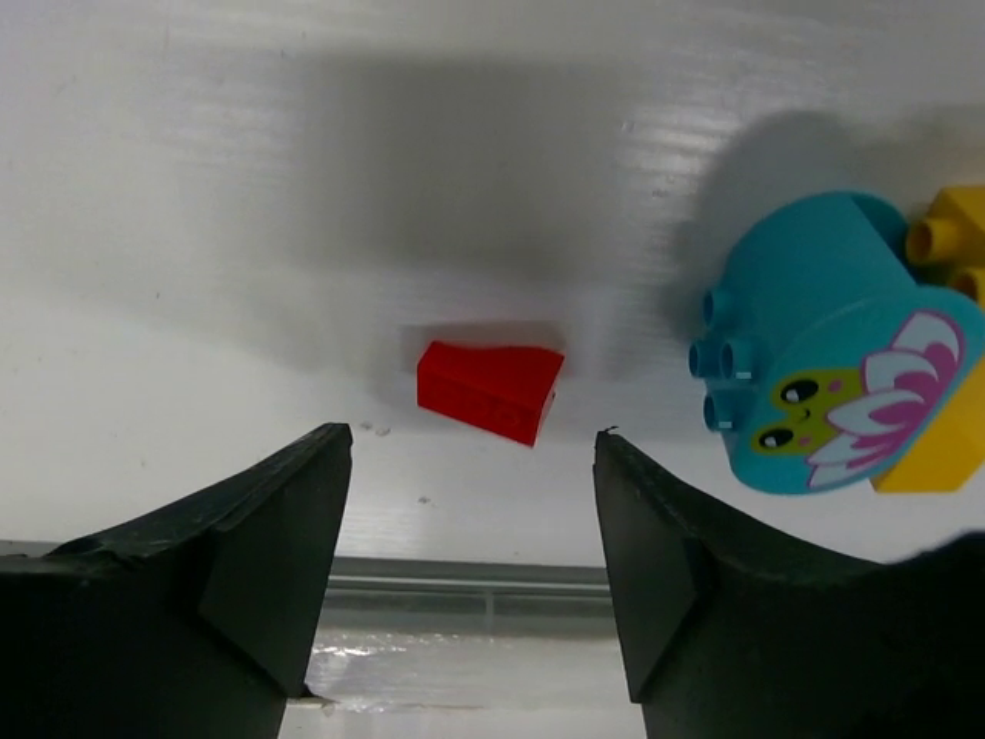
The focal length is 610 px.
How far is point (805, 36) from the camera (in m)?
0.099
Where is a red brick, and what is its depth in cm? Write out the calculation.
Pixel: (490, 391)
Opposite edges: (422, 355), (549, 401)
Span in pixels = √((549 − 422)² + (401 − 355)²) = 135 px
Real span ≈ 3.3 cm
Depth = focal length × real span / span in pixels = 610 × 3.3 / 135 = 14.9 cm
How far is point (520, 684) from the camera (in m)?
0.339
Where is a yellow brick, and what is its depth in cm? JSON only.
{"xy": [942, 448], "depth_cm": 13.1}
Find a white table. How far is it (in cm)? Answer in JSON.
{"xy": [231, 199], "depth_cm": 12.1}
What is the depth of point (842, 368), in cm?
11.2
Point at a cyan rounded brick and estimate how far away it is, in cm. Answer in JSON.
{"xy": [824, 354], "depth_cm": 10.9}
